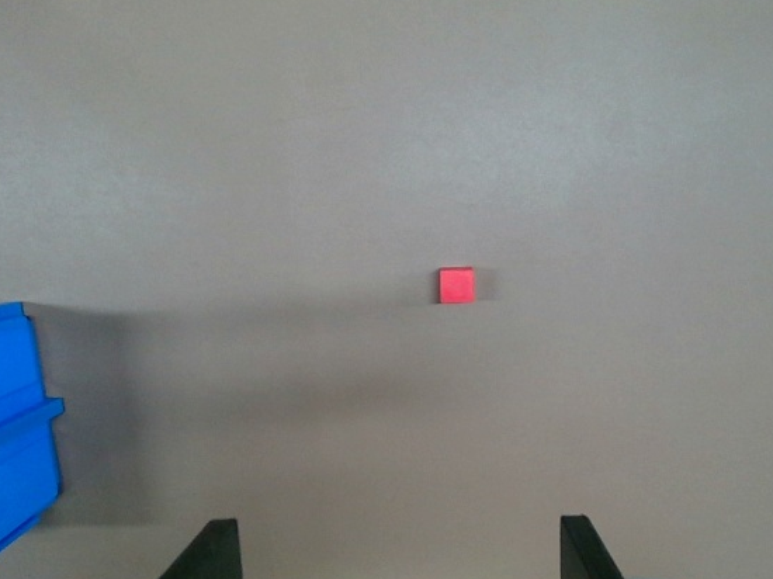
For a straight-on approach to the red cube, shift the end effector 1.4 inches right and 2.6 inches up.
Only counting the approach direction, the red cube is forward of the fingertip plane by 16.4 inches.
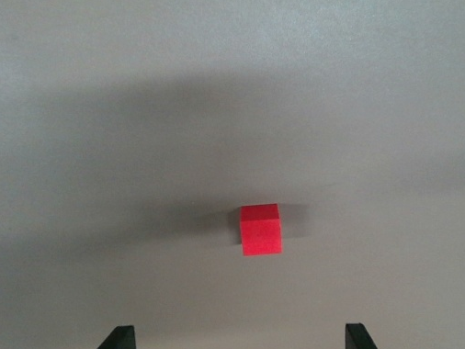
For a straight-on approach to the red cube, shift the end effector 0.3 inches right and 1.1 inches up.
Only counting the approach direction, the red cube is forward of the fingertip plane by 6.0 inches.
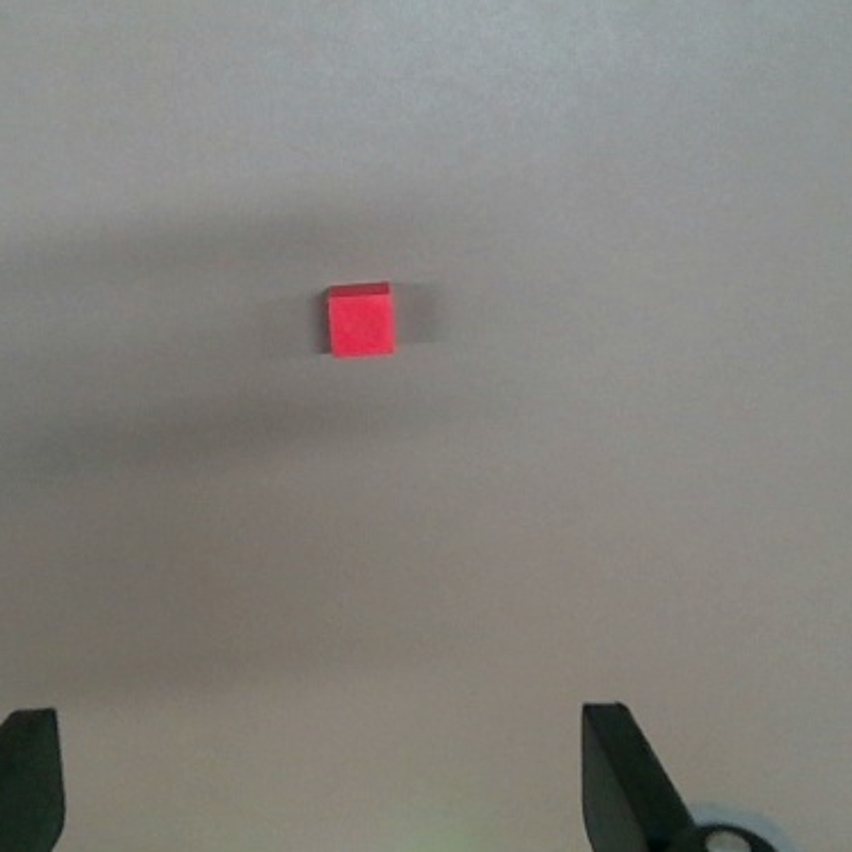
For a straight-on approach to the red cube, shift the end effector 0.1 inches right and 2.9 inches up.
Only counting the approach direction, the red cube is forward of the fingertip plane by 13.4 inches.
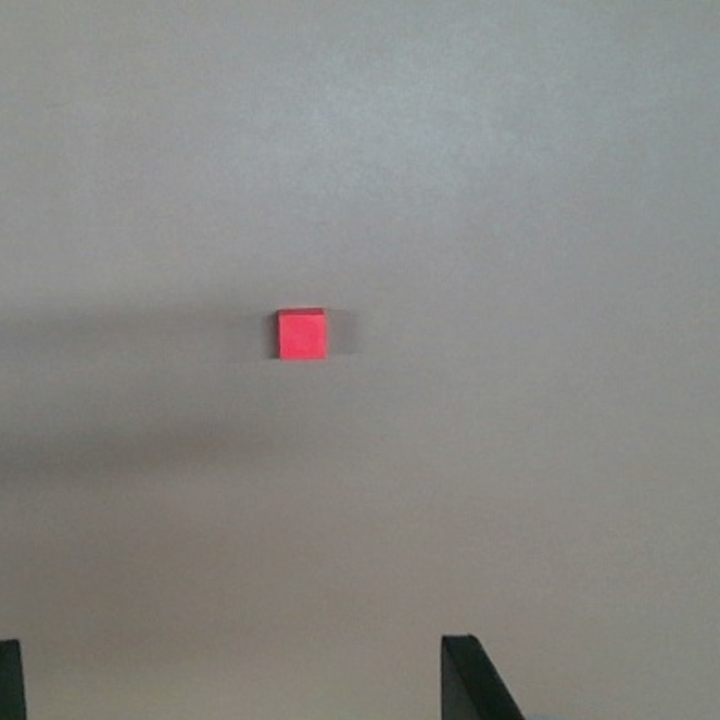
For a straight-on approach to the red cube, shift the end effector 1.2 inches right and 2.5 inches up.
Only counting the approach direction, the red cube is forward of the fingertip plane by 15.2 inches.
